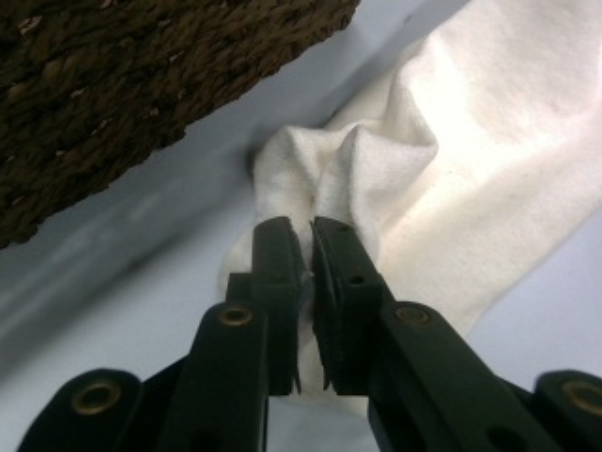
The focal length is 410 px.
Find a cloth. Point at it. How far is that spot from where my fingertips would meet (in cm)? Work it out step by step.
Where the fingertips would meet: at (297, 252), depth ≈ 11.4 cm
Cloth: at (497, 136), depth ≈ 11.7 cm
Forward = object depth - fingertip depth = 11.7 - 11.4 = 0.3 cm
Right of the fingertips ≈ 5.8 cm
Down from the fingertips ≈ -3.3 cm
Total distance = √(forward² + right² + down²) = √(0.3² + 5.8² + (-3.3)²) = 6.7 cm
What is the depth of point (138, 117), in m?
0.112
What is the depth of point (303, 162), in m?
0.103
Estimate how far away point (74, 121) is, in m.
0.098
